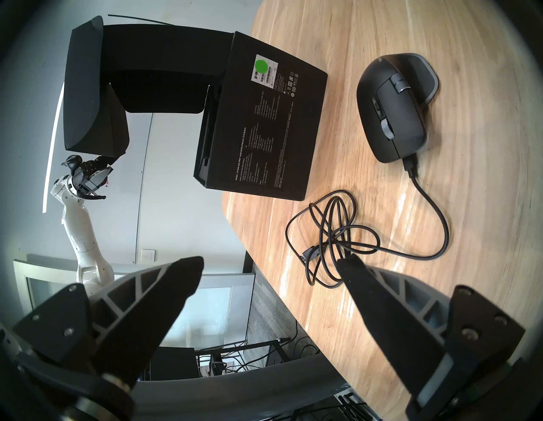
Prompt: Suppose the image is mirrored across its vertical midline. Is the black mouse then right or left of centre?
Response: Left.

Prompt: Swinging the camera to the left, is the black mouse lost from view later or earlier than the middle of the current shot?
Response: Earlier.

